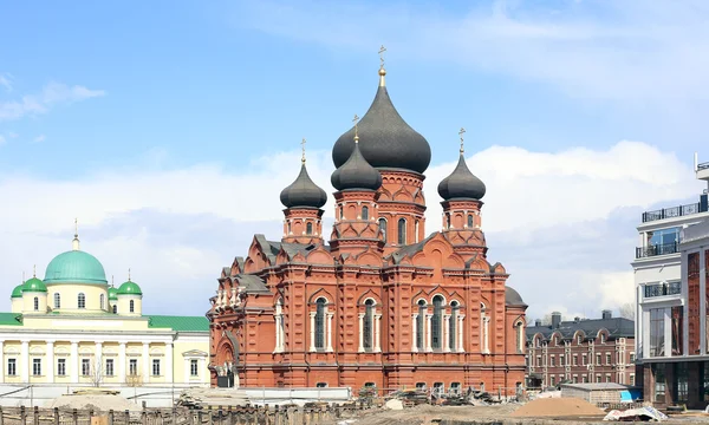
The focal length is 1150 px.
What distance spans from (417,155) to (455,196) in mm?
4107

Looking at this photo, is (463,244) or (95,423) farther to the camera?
(463,244)

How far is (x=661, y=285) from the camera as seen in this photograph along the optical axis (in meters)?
60.1

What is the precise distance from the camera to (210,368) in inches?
2726

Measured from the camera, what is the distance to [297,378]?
2453 inches

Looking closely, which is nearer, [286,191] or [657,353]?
[657,353]

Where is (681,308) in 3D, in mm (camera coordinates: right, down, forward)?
(15842, 4670, 55875)

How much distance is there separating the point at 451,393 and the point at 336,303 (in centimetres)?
806

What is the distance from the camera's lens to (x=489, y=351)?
68.8 metres

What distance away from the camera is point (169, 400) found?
179 feet

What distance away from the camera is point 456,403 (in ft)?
180

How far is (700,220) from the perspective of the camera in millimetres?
59656

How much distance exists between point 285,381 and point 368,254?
8.64 metres

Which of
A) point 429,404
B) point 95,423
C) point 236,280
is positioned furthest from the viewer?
point 236,280

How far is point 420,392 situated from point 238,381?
34.4ft

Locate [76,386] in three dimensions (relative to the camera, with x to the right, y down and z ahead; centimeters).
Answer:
(-1503, 942, 6225)

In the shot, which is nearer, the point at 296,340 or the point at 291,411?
the point at 291,411

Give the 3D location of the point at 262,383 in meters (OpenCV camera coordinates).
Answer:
(-5.08, 9.46, 63.88)

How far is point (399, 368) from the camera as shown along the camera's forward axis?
6350 cm

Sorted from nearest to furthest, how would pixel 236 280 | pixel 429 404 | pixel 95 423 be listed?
pixel 95 423 → pixel 429 404 → pixel 236 280

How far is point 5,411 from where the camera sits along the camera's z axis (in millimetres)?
45562

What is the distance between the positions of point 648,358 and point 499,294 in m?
14.1

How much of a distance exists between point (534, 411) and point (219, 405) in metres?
16.1
